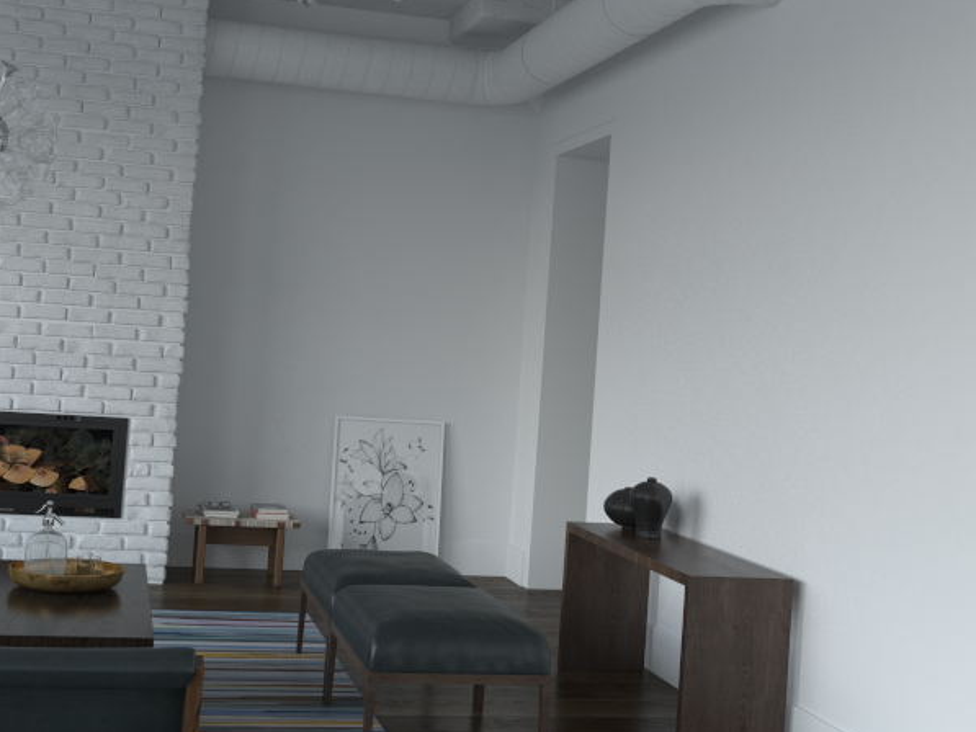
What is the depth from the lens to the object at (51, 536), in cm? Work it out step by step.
Edges: (50, 501), (44, 574)
Physical size across the view ≈ 25.5 cm
Apparent size = √((50 − 44)² + (574 − 501)²) = 73 px
Focal length ≈ 1450 px
Depth = focal length × physical size / apparent size = 1450 × 25.5 / 73 = 506.5 cm
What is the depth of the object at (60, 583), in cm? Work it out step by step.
Edges: (10, 576), (122, 576)
Physical size across the view ≈ 38.8 cm
Apparent size = 122 − 10 = 112 px
Depth = focal length × physical size / apparent size = 1450 × 38.8 / 112 = 502.3 cm
